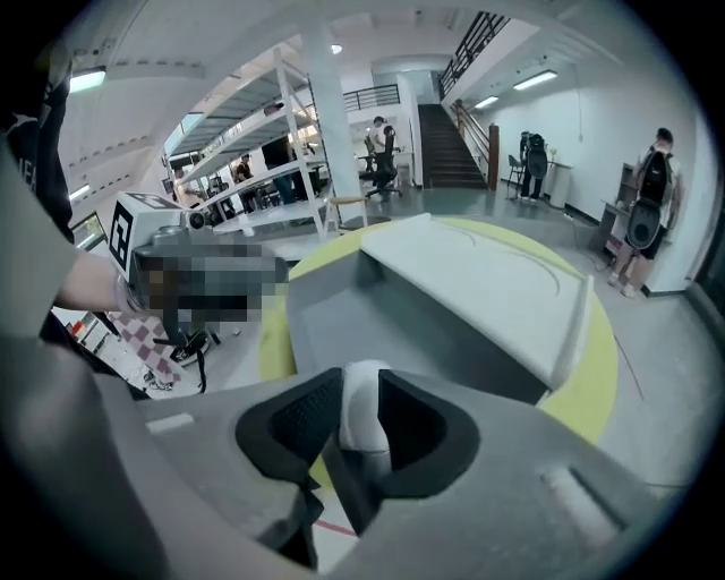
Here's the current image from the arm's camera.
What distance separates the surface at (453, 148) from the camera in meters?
Close to 3.11 meters.
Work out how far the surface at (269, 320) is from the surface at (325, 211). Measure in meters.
My estimate is 1.64 meters.
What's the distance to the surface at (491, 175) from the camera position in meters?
About 2.47 meters.
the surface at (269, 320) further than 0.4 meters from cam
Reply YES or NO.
NO.
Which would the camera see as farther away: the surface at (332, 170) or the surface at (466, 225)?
The surface at (332, 170), it's more distant.
